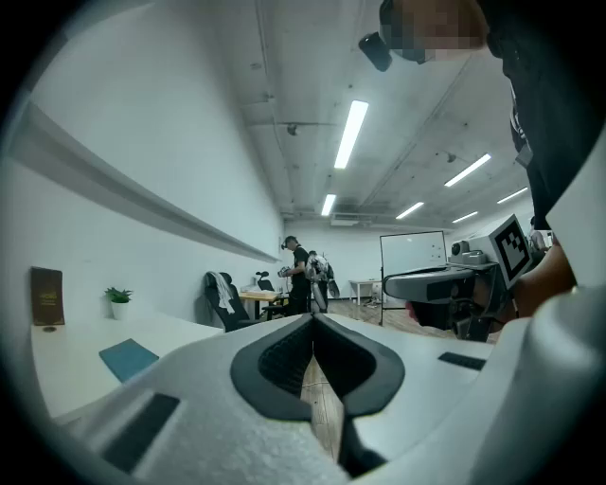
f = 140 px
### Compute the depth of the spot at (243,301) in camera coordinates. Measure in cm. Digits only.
218.4

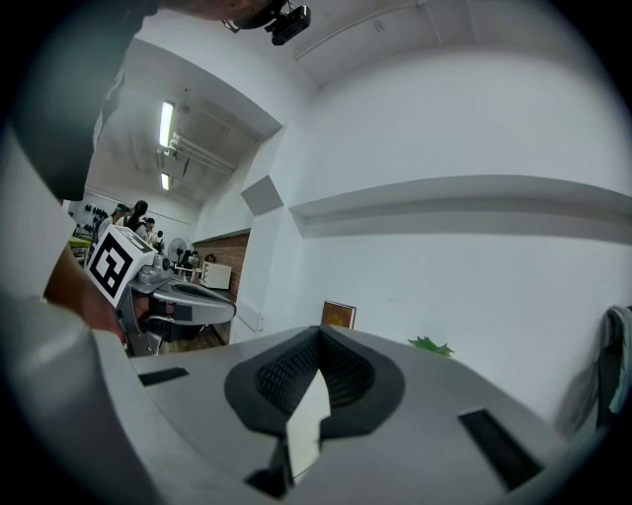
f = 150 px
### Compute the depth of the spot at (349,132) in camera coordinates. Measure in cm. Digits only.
71.7

